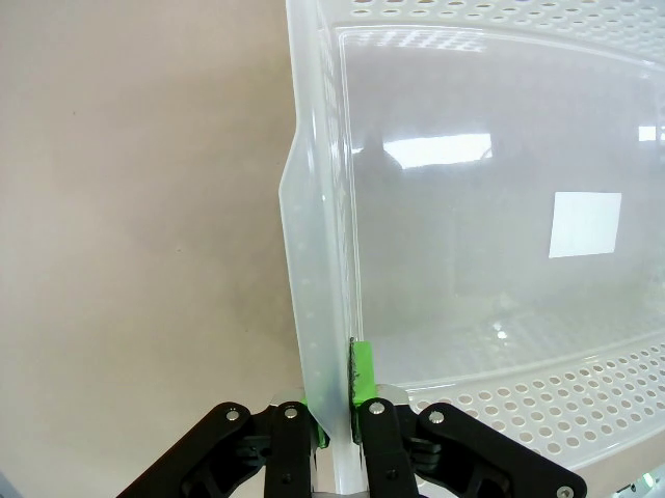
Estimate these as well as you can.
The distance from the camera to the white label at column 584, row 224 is 16.5 centimetres.
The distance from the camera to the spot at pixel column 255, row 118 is 14.9 centimetres.
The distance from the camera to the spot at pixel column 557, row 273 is 17.3 centimetres.
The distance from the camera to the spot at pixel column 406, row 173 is 15.6 centimetres.
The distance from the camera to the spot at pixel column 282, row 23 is 13.6 centimetres.
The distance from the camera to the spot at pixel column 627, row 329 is 18.9 centimetres.
